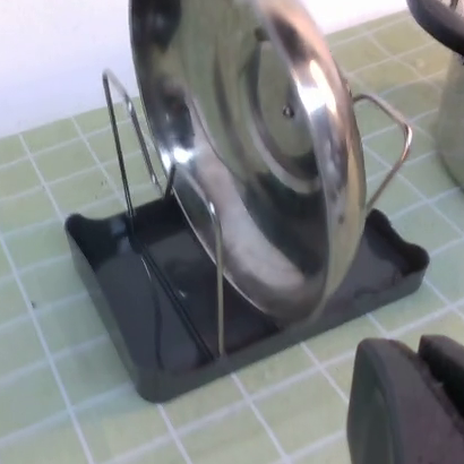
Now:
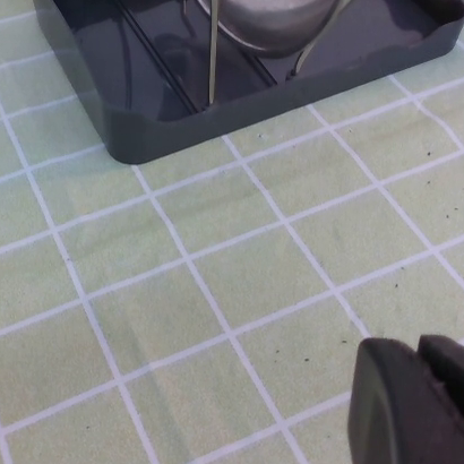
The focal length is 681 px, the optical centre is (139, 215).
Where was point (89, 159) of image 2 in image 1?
[121, 397]
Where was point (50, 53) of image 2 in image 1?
[85, 294]
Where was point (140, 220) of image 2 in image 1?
[166, 459]
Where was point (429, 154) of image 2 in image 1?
hidden
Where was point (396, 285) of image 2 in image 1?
out of view
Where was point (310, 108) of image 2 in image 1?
[303, 345]
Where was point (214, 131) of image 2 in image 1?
[225, 371]
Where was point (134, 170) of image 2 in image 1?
[159, 408]
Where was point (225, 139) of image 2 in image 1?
[234, 377]
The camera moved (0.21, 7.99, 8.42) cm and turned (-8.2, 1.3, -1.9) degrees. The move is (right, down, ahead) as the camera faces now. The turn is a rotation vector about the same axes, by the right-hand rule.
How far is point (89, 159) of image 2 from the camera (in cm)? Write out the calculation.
In image 1: (121, 397)
Lens distortion: small
Corrected for the turn = (121, 397) rotated by (8.2, -1.3, 1.9) degrees = (102, 295)
Disparity in y = 295 - 159 = 136 px
Pixels from centre = 295 - 215 = 80 px
Depth = (focal length * move down - pixels from centre * move ahead) / disparity = (681 * 7.99 - 80 * 8.42) / 136 = (5441.19 - 673.6) / 136 = 4767.59 / 136 = 35.1 cm
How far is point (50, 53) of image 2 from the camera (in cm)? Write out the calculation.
In image 1: (85, 294)
Lens distortion: small
Corrected for the turn = (85, 294) rotated by (8.2, -1.3, 1.9) degrees = (69, 194)
Disparity in y = 194 - 53 = 141 px
Pixels from centre = 194 - 215 = -21 px
Depth = (focal length * move down - pixels from centre * move ahead) / disparity = (681 * 7.99 - (-21) * 8.42) / 141 = (5441.19 - (-176.82)) / 141 = 5618.01 / 141 = 39.8 cm
